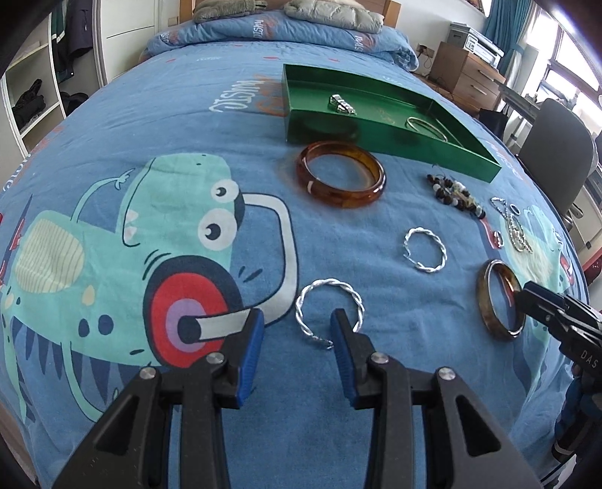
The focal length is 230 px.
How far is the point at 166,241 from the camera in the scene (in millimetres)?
137

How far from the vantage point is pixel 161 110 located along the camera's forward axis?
0.231 m

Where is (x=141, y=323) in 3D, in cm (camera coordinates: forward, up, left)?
(10.8, -4.1, 9.2)

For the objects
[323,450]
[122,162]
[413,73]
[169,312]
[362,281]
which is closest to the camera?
[323,450]

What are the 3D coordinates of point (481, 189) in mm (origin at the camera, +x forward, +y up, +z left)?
(221, 83, -237)

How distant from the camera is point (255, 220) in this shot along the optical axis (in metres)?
0.153

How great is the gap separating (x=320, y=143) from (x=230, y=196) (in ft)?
0.313

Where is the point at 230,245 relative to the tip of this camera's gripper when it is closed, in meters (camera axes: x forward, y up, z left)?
(0.011, 0.040, 0.042)

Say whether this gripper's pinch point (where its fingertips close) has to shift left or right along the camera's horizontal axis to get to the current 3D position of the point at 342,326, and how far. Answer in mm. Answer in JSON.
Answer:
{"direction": "right", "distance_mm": 21}

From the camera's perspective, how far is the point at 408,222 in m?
0.169

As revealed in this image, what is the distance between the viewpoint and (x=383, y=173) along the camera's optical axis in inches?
7.06

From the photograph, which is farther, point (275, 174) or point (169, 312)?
point (275, 174)

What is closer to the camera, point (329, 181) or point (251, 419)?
point (251, 419)

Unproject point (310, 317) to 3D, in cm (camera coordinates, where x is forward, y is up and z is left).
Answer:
(12.5, -3.6, -0.7)

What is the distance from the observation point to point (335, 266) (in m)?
0.143

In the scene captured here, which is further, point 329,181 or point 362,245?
point 329,181

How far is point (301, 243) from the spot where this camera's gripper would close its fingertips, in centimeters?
4.5

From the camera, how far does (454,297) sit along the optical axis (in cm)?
13.9

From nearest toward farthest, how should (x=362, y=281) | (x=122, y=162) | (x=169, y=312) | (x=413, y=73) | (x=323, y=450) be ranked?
(x=323, y=450), (x=169, y=312), (x=362, y=281), (x=122, y=162), (x=413, y=73)

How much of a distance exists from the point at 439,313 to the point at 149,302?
0.187 meters

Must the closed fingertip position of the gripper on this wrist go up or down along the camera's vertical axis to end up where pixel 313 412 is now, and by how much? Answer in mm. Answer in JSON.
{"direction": "down", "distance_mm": 47}

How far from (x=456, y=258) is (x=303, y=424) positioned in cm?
16.4

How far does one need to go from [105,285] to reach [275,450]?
0.476 feet

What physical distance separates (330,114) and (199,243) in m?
0.151

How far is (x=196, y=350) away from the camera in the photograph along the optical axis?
0.107 m

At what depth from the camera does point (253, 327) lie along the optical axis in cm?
10.1

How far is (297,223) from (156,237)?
9.9 cm
